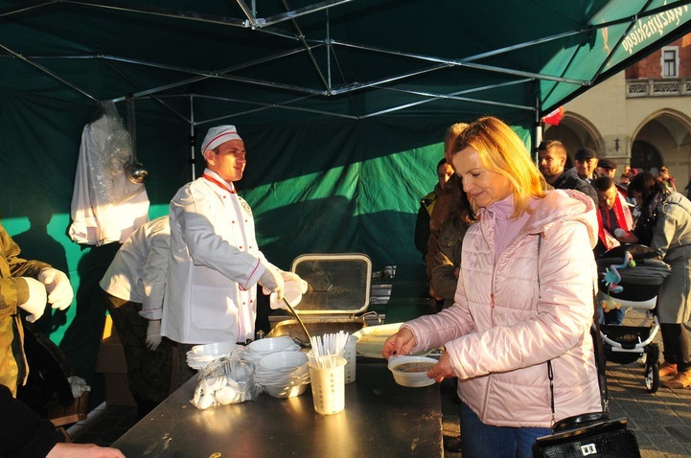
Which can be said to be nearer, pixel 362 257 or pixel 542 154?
pixel 362 257

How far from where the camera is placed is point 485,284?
1693mm

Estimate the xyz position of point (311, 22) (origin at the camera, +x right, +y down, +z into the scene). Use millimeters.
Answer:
(-256, -1575, 3832)

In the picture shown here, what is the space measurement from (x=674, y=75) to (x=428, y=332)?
34.4 meters

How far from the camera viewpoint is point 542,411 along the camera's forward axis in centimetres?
159

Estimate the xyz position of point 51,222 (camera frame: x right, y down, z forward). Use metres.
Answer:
(-2.25, -0.05, 3.86)

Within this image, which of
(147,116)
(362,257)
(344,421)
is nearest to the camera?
(344,421)

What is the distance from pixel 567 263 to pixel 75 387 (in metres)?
3.12

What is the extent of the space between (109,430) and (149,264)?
1445mm

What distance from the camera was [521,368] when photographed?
158 cm

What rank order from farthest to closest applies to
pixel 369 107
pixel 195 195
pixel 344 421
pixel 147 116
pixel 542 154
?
pixel 369 107
pixel 147 116
pixel 542 154
pixel 195 195
pixel 344 421

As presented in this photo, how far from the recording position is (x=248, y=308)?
2.92 meters

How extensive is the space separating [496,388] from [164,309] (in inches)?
80.1

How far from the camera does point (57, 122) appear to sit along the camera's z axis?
3927 millimetres

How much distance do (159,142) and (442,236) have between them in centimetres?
354

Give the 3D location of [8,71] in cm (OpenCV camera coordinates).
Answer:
(-229, -107, 341)

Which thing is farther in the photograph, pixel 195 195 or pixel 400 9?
pixel 400 9

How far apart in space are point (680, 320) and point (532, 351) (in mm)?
3738

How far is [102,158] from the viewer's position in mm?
4094

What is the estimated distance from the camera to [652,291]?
4261 mm

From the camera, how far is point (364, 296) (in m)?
3.31

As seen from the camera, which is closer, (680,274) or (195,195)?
(195,195)

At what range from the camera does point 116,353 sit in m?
4.17
